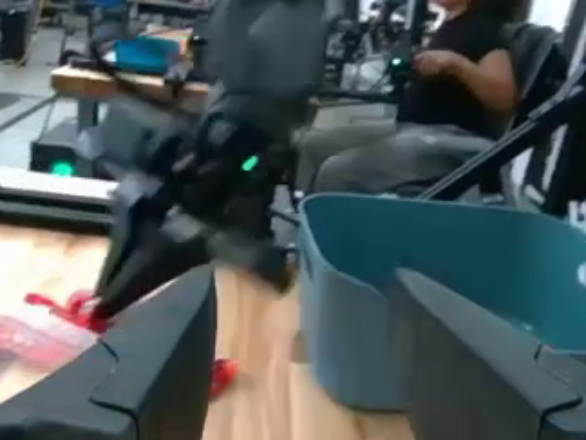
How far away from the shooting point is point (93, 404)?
0.195ft

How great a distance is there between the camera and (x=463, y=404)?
79mm

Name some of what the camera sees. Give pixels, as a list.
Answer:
- person (458, 38)

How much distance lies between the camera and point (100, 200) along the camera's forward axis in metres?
0.754

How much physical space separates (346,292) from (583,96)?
0.401 meters

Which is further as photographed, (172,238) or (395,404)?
(395,404)

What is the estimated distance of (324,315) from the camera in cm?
44.6

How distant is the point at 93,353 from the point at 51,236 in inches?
25.67

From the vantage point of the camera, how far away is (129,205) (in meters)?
0.365

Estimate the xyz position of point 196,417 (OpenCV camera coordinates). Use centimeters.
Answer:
(-1.4, 2.9, 8.6)

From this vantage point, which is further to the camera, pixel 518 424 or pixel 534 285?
pixel 534 285

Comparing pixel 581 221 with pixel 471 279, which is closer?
pixel 471 279

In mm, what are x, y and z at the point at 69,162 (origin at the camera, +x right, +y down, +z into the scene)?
(-824, -213, 2101)

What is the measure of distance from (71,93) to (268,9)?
1532 mm

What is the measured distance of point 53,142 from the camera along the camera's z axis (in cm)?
210.4

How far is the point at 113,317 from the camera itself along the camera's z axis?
0.365 metres

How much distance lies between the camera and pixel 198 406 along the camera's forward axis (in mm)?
87

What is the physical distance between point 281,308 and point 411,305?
0.511 m
